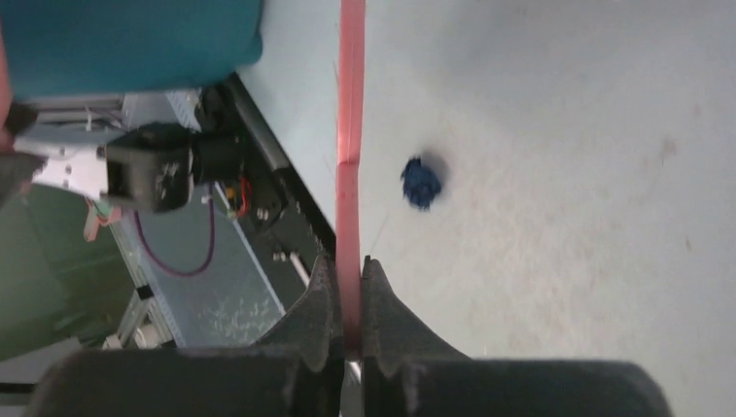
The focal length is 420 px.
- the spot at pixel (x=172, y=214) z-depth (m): 0.68
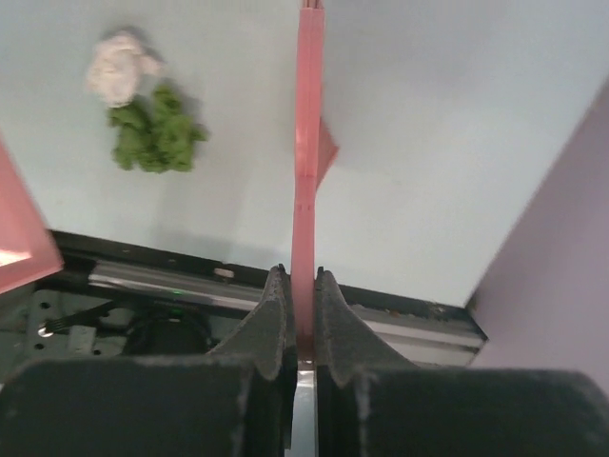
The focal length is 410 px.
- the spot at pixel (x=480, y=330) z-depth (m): 0.43
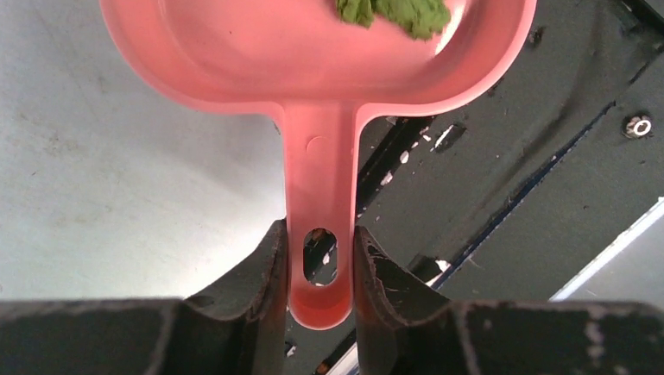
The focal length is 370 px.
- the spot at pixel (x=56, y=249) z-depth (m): 0.19
